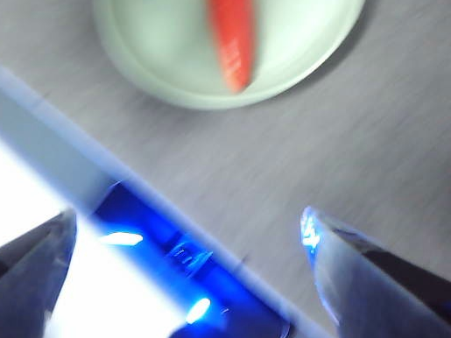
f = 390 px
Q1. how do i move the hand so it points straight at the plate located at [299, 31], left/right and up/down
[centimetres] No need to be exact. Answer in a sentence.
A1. It needs 8 cm to the right and 4 cm up.

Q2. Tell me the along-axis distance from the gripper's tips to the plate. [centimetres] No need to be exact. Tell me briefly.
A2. About 19 cm.

